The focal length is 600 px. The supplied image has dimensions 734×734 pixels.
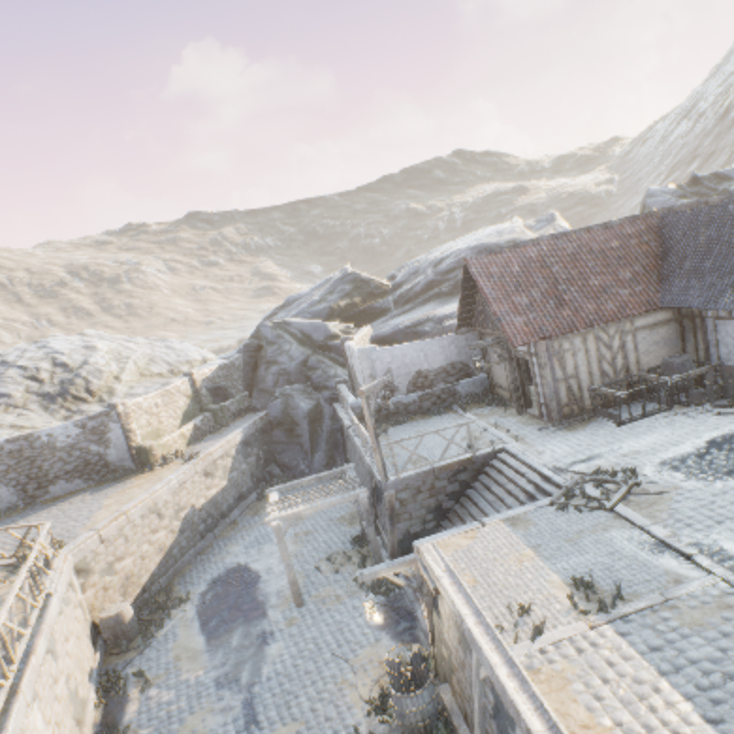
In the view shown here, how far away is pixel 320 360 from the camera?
1337 inches

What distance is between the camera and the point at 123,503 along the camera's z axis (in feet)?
76.0

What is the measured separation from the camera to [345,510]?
2566 centimetres

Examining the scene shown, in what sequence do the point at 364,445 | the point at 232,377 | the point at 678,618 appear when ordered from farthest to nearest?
1. the point at 232,377
2. the point at 364,445
3. the point at 678,618

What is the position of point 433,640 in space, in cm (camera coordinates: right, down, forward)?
(162, 657, 1405)

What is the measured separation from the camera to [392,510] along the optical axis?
1858 cm

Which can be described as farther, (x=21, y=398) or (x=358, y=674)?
(x=21, y=398)

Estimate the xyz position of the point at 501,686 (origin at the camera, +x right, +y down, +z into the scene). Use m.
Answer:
(2.03, 4.79, 8.72)

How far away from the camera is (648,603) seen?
9.65 m

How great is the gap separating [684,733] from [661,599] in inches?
111

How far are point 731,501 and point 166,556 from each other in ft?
64.1

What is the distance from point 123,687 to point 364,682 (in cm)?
719

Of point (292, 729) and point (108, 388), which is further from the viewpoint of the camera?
point (108, 388)

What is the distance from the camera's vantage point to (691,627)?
348 inches

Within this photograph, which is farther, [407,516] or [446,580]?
[407,516]

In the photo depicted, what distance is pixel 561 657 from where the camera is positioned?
29.4ft

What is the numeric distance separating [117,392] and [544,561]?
28.5m

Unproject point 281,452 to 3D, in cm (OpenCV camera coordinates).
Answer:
(-442, 459, 3185)

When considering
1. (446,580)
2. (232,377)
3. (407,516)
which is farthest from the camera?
(232,377)

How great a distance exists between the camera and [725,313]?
17.8m

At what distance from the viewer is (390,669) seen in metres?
13.5

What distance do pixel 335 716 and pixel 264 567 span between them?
9.16 m

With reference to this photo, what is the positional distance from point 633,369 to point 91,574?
19130mm
